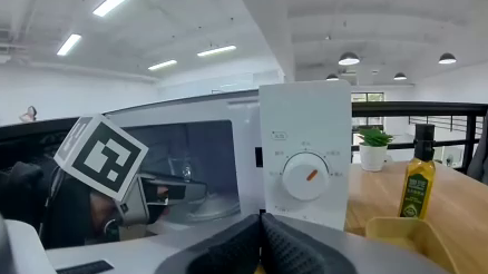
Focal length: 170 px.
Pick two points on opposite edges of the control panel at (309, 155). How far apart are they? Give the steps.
Physical span ≈ 7.9 cm
Edges: (263, 155), (350, 155)
Span in the image = 350 − 263 = 87 px
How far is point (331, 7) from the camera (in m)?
3.720
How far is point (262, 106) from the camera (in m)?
0.154
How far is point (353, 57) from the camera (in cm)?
386.5
